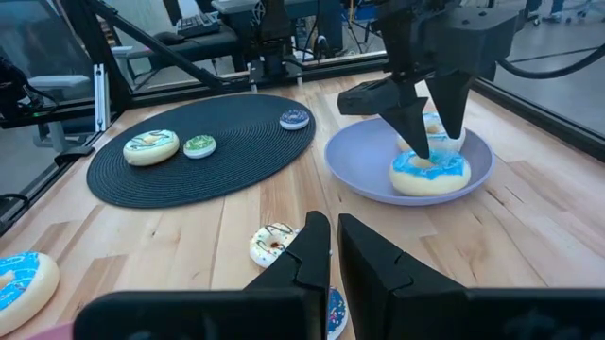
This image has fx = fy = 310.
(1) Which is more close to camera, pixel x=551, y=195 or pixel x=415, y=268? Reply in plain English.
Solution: Pixel x=415, y=268, I think.
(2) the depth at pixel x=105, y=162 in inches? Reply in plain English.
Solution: Roughly 19.3 in from the viewpoint.
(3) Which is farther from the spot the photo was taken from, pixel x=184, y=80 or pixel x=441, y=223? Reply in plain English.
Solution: Pixel x=184, y=80.
